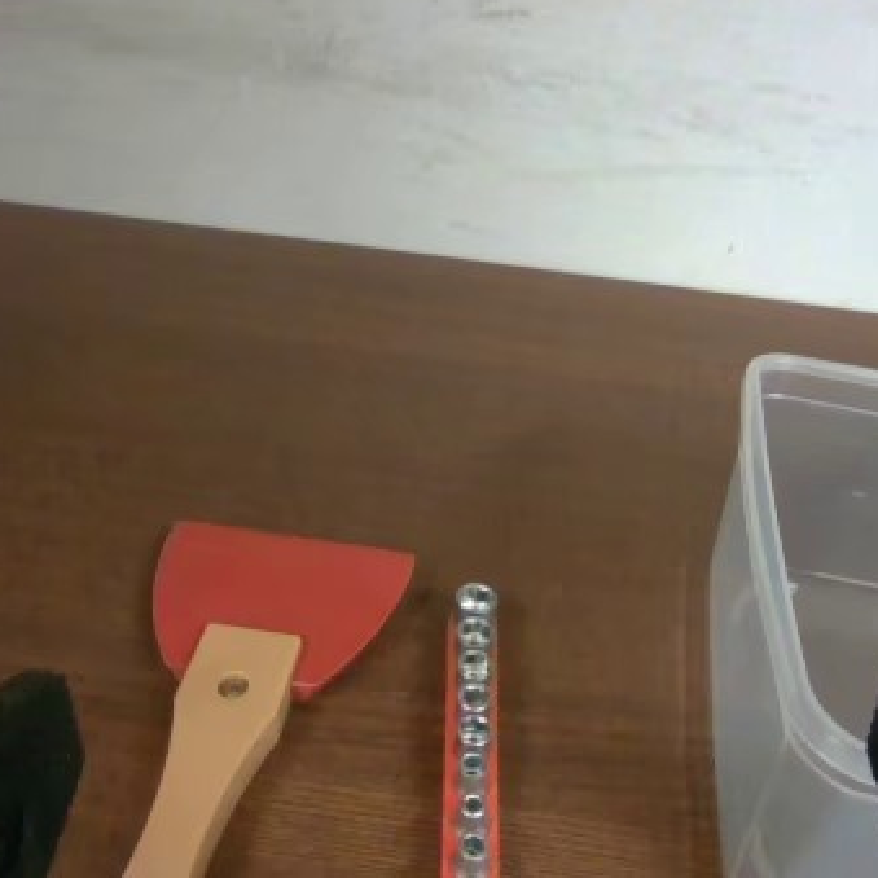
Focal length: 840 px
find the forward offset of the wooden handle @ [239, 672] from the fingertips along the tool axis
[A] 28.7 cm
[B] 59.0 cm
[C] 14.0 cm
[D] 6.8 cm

[C]

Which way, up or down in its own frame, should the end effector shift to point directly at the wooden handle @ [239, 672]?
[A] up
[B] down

[B]

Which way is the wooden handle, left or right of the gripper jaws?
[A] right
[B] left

[B]

